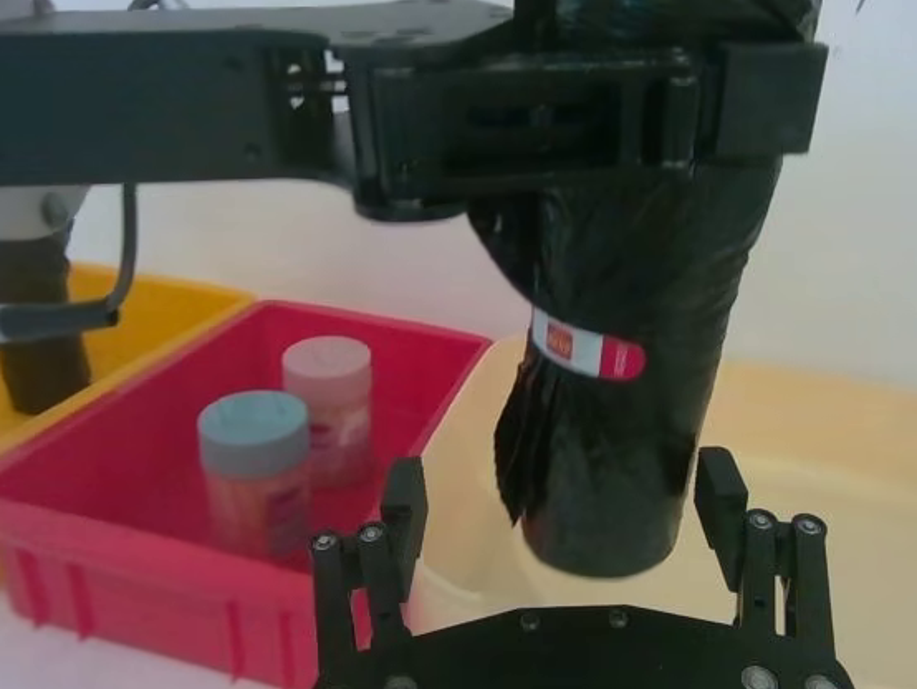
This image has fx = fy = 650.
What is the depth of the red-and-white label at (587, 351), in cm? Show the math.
Physical size: about 2.8 cm
Opposite edges: (531, 331), (642, 371)
Size in the image = sqrt((642 - 531)^2 + (371 - 331)^2) = 118 px
Depth = focal length * physical size / size in the image = 650 * 2.8 / 118 = 15.4 cm
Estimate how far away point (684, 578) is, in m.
0.373
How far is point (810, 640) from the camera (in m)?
0.121
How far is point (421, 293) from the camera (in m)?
0.537
